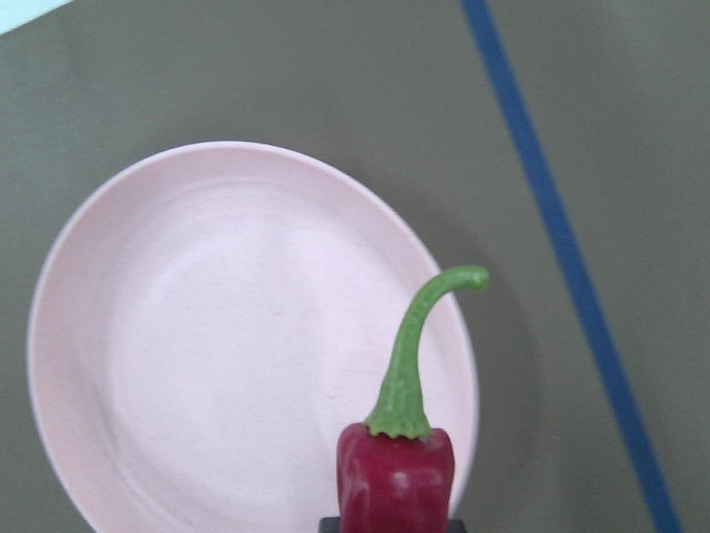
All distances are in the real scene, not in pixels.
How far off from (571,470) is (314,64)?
0.703ft

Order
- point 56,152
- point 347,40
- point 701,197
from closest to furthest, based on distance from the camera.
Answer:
point 701,197
point 347,40
point 56,152

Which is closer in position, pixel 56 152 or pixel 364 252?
pixel 364 252

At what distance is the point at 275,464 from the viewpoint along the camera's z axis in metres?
0.248

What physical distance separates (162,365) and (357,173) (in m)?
0.136

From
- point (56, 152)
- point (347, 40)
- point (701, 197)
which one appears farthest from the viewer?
point (56, 152)

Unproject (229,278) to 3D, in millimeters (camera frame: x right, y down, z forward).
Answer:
(-61, 5, 248)

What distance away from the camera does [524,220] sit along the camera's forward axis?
0.224m

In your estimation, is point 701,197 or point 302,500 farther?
point 302,500

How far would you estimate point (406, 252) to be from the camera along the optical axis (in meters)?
0.223

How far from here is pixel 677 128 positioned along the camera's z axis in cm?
21.3

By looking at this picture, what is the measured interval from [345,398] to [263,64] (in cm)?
16.1

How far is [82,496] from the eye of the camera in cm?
24.2

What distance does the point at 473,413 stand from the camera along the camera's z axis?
0.738 feet

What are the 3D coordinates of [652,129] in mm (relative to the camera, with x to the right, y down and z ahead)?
(124, -58, 215)

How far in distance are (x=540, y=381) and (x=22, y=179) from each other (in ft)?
0.901

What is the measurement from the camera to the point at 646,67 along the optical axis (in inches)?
8.46

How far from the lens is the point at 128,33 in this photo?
254mm

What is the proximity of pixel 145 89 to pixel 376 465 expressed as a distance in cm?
21.8

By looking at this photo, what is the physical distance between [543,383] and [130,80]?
9.53 inches

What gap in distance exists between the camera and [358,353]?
0.237 meters

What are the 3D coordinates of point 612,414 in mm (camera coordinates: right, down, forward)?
(111, 63, 221)
